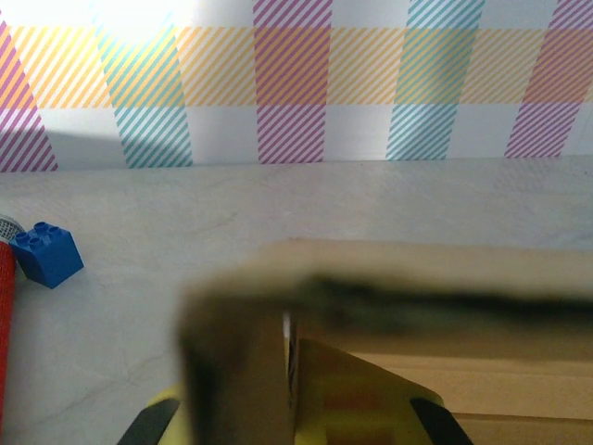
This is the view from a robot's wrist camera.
* **the small blue plastic brick width, estimated:** 4.4 centimetres
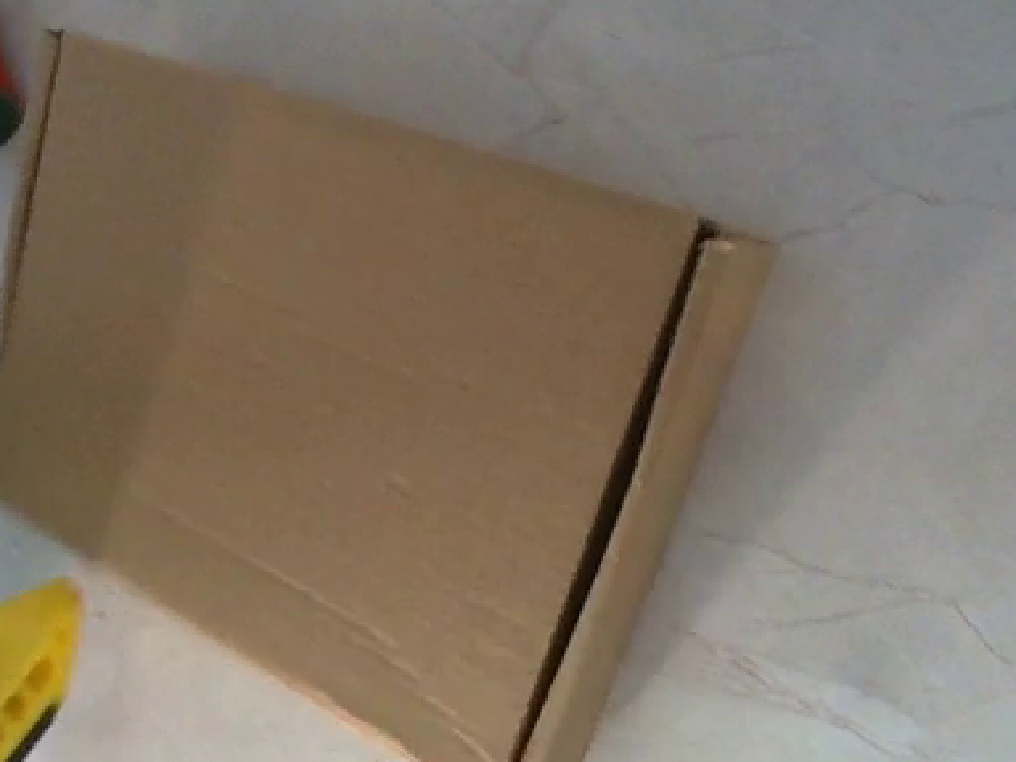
* **the box width, estimated:** 13.3 centimetres
